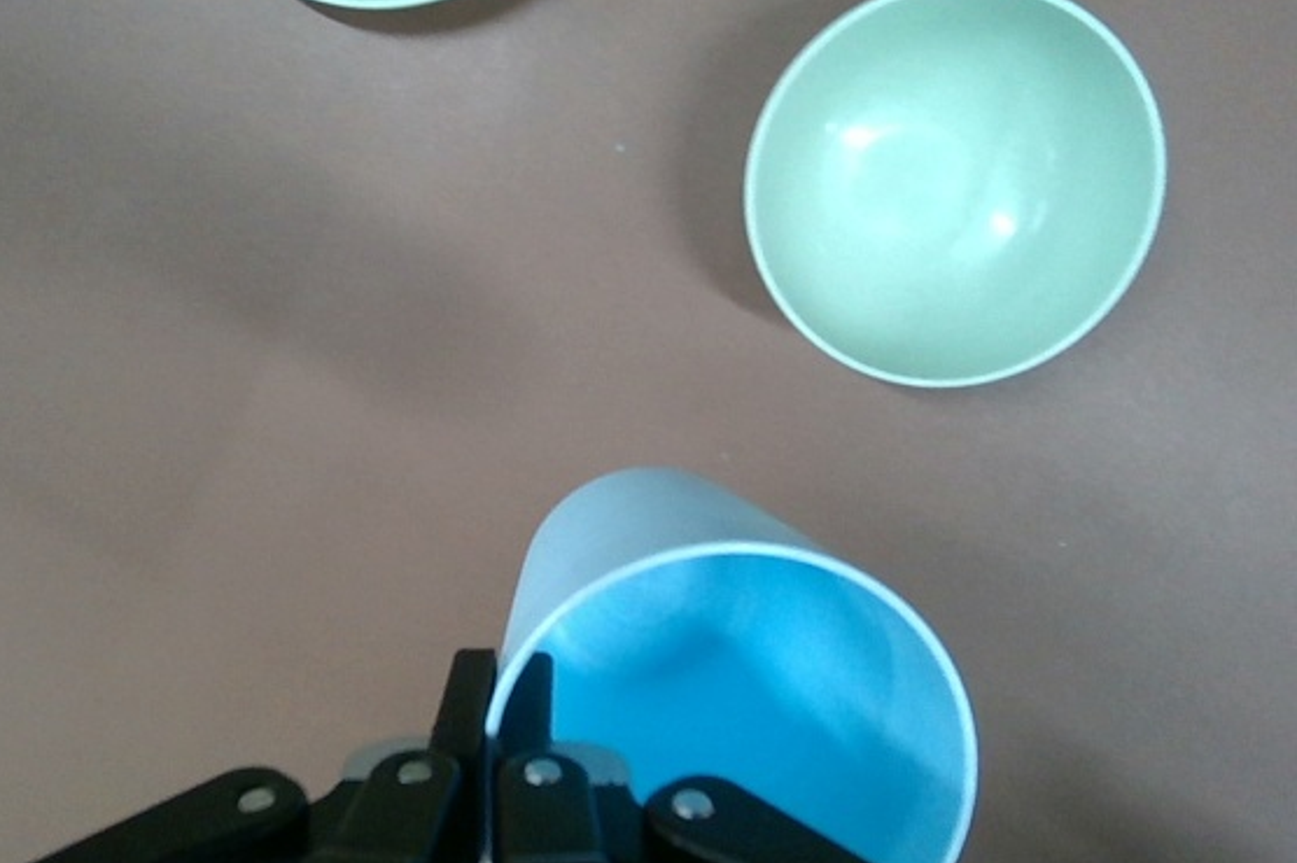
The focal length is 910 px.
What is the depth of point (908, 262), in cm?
34.8
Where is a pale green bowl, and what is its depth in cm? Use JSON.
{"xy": [957, 157], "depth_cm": 34.0}
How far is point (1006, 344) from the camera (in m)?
0.318
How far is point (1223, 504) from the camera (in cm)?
36.2
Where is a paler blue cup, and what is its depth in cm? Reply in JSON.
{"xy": [719, 647], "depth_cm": 22.3}
